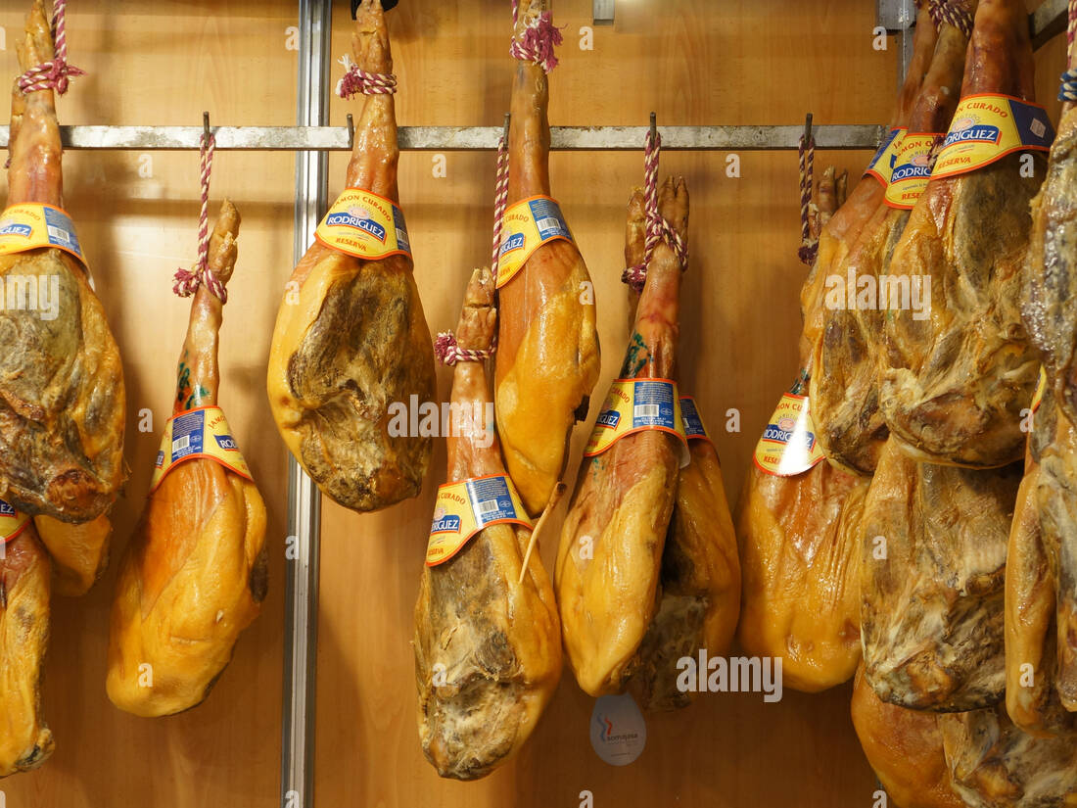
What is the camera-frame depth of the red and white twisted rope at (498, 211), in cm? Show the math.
Edges: (507, 116), (497, 284)
True span across the line of sight ≈ 39.8 cm
Apparent span = √((507 − 497)² + (284 − 116)²) = 168 px
Focal length ≈ 1100 px
Distance from the camera = focal length × true span ÷ apparent span = 1100 × 39.8 ÷ 168 = 260.6 cm
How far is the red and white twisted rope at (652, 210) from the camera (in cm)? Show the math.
Edges: (655, 125), (627, 284)
True span across the line of sight ≈ 37.6 cm
Apparent span = √((655 − 627)² + (284 − 125)²) = 161 px
Distance from the camera = focal length × true span ÷ apparent span = 1100 × 37.6 ÷ 161 = 256.9 cm
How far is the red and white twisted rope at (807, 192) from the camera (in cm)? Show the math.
Edges: (809, 119), (808, 265)
True span across the line of sight ≈ 34.8 cm
Apparent span = √((809 − 808)² + (265 − 119)²) = 146 px
Distance from the camera = focal length × true span ÷ apparent span = 1100 × 34.8 ÷ 146 = 262.2 cm
